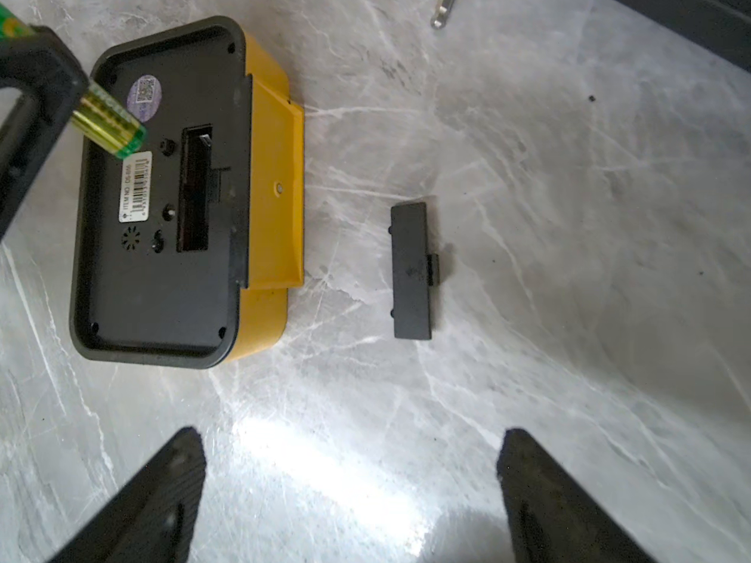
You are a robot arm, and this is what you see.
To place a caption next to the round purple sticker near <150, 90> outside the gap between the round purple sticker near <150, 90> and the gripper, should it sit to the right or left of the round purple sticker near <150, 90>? left
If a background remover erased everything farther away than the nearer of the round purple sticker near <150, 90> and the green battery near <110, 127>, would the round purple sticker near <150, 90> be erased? yes
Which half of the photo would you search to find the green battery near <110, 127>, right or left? left
